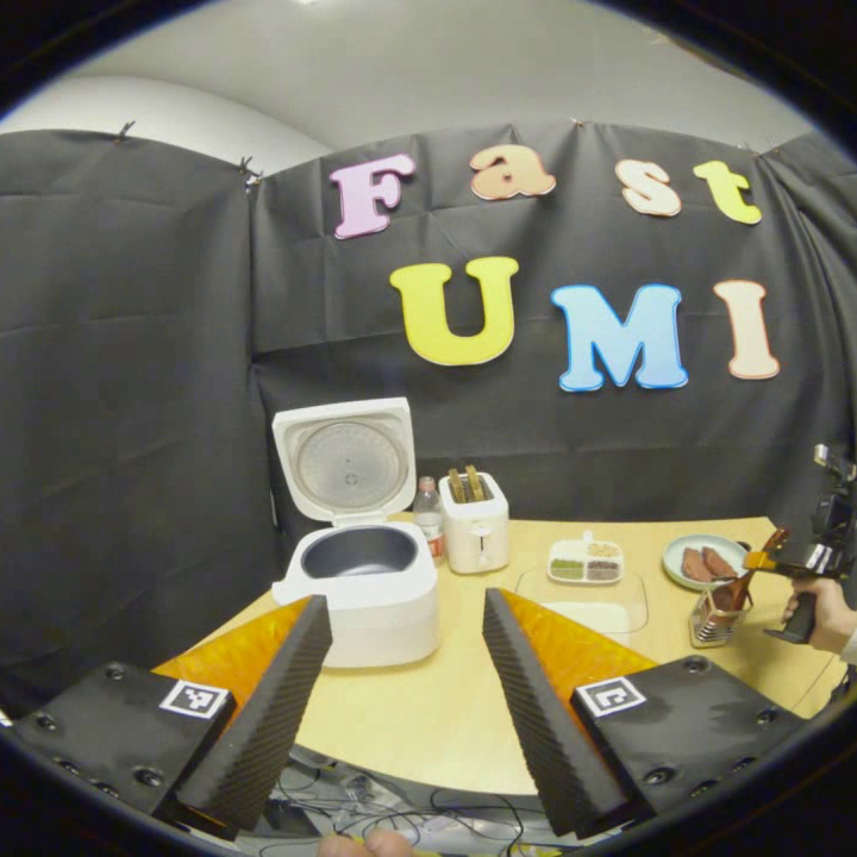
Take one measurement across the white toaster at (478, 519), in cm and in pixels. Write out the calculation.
Physical size ≈ 14.3 cm
Edges: (442, 524), (509, 515)
Size in pixels = √((509 - 442)² + (524 - 515)²) = 68 px
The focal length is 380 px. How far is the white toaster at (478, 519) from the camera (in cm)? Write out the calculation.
Distance = focal length × physical size / size in pixels = 380 × 14.3 / 68 = 79.9 cm
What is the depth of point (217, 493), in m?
1.039
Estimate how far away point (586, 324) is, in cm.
89.9
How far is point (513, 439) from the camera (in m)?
1.037
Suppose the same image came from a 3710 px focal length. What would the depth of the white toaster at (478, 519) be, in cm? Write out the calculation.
Distance = focal length × physical size / size in pixels = 3710 × 14.3 / 68 = 780.2 cm
